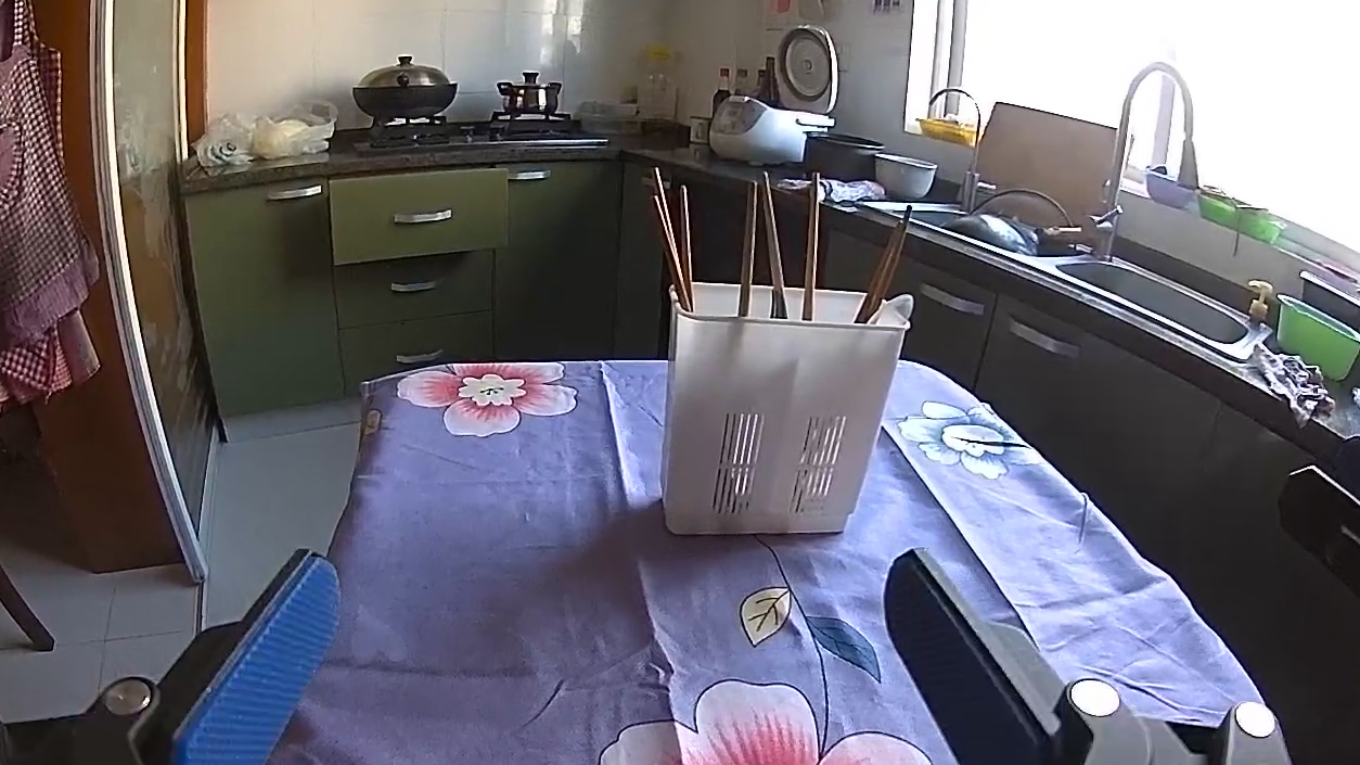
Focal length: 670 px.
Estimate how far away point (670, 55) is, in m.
2.391
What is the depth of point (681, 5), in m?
2.327
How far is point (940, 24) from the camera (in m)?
1.538
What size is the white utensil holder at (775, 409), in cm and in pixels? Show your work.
Physical span ≈ 16.5 cm
Edges: (776, 533), (793, 289)
Span in pixels = √((793 - 776)² + (533 - 289)²) = 245 px
